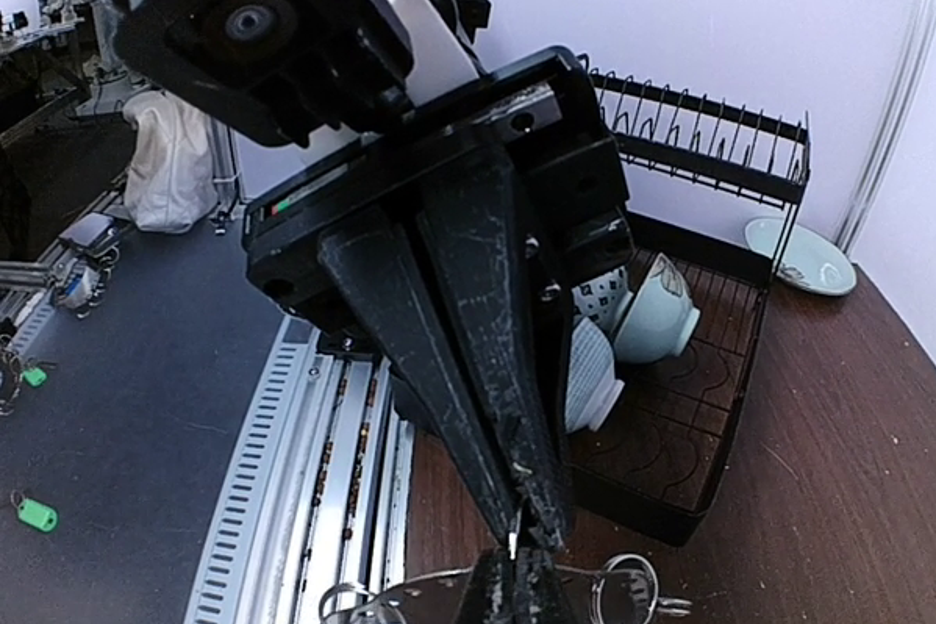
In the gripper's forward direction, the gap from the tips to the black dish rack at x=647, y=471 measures 264mm.
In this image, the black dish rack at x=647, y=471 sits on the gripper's right.
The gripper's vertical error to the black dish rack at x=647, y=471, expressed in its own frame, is 225mm down.
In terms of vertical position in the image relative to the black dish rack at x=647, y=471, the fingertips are further down.
